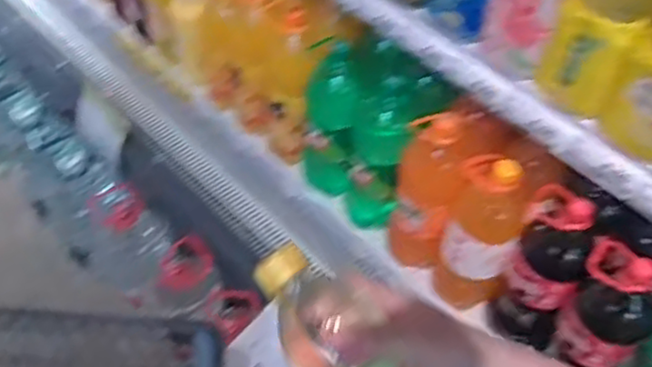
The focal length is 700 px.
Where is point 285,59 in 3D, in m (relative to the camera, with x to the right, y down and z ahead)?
(-0.067, -0.206, 1.163)

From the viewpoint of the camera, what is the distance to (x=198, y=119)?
1.483 meters

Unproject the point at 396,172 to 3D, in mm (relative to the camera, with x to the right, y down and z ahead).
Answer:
(109, -18, 1084)

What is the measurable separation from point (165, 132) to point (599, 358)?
3.081 feet

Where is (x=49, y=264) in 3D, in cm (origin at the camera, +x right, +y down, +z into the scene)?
(-64.6, 19.0, 163.3)

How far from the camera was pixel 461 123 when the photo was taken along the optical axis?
0.977m

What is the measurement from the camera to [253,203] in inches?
53.89

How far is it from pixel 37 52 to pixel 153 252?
0.621 m

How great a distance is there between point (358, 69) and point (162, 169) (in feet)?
1.604

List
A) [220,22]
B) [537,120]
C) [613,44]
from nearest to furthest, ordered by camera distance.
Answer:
[613,44], [537,120], [220,22]

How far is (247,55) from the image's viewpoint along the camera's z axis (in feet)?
3.964

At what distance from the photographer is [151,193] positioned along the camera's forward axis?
4.569ft

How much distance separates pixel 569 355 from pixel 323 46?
0.593 metres

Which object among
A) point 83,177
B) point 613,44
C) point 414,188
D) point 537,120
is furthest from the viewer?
point 83,177

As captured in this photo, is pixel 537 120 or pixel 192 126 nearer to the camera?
pixel 537 120

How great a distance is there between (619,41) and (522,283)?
1.229 feet

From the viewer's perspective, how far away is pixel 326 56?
3.632ft

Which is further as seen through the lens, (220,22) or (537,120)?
(220,22)

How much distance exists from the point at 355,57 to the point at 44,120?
30.27 inches

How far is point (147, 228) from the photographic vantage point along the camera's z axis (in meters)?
1.416

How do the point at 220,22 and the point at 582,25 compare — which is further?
the point at 220,22

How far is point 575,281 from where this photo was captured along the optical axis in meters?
0.945

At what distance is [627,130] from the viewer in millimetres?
797
